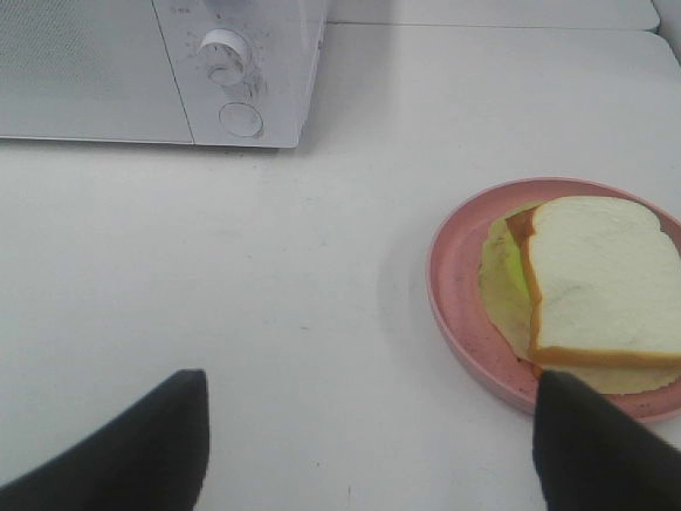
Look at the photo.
- how much the gripper must go left-right, up-down and front-back for touching the round button seen at (240, 117) (millimeters)?
= left: 105, up: 7, forward: 406
- Current distance from fingertips to the pink plate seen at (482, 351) (millimeters)? Leave out the unit.
= 292
- How far is the sandwich from where the fingertips are (millimeters)? Leave out the unit.
= 292
